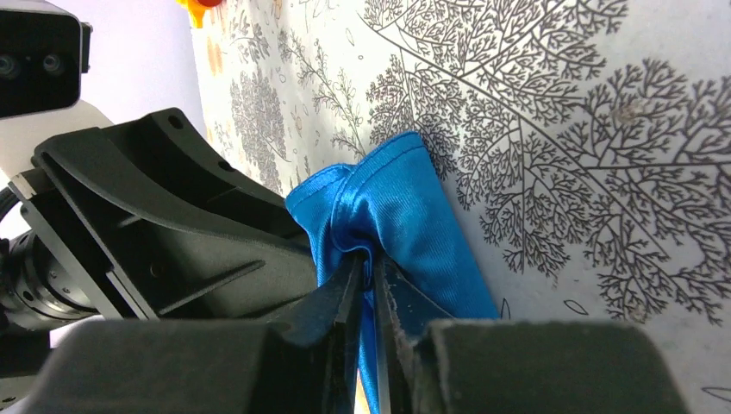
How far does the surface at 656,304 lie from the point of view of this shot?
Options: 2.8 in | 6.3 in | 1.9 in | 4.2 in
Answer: 2.8 in
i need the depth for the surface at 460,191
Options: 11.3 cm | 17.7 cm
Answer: 11.3 cm
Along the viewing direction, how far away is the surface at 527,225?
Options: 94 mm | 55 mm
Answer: 94 mm
